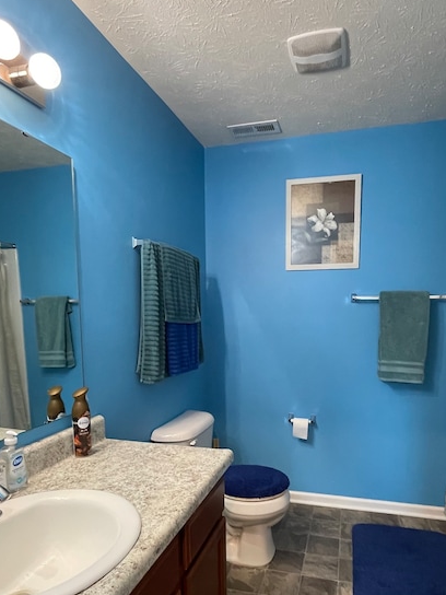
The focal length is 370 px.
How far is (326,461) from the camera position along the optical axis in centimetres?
229

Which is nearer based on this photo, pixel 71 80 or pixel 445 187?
pixel 71 80

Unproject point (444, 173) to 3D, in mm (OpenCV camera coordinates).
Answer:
(1287, -694, 2161)

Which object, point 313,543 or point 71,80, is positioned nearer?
point 71,80

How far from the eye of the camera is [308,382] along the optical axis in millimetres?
2346

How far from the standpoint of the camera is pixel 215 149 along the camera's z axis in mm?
2621

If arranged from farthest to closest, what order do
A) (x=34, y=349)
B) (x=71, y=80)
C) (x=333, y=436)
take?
(x=333, y=436)
(x=71, y=80)
(x=34, y=349)

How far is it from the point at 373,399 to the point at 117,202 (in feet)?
5.96

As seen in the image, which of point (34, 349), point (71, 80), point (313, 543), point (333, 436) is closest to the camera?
point (34, 349)

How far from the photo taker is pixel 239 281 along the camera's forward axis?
2533 mm

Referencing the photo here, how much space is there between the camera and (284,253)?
2429mm

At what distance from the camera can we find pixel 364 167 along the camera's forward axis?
2303 mm

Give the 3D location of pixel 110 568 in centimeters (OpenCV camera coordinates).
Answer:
(-22, 54, 68)

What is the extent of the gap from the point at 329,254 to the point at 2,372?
185 centimetres

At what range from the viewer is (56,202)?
4.57 feet

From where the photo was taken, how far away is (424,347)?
6.71 feet

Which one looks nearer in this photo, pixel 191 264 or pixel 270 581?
pixel 270 581

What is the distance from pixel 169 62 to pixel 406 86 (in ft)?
3.66

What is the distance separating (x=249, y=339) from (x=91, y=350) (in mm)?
1217

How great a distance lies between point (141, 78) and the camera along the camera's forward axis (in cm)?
195

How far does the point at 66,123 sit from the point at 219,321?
145cm

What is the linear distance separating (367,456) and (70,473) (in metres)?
1.83

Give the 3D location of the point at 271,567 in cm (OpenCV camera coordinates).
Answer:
(25, 141, 171)
